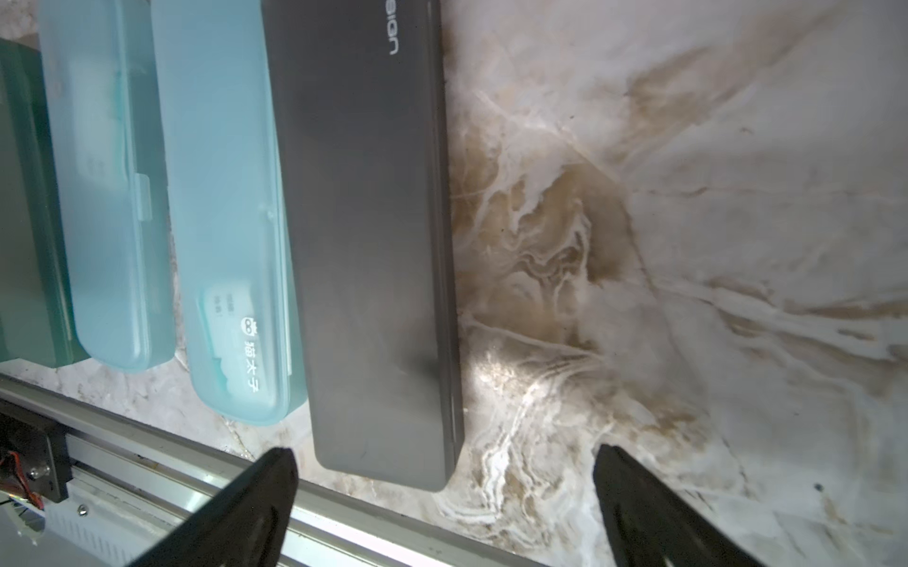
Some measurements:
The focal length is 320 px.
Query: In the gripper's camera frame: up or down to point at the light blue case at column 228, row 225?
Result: The gripper should go up.
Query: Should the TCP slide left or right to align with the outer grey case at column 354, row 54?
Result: Left!
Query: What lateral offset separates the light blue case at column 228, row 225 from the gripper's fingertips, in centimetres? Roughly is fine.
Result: 11 cm left or so.
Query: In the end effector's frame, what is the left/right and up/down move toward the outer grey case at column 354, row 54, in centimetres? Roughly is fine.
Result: You'd move 4 cm left and 11 cm up.
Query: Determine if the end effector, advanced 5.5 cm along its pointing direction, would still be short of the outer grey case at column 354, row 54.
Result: Yes
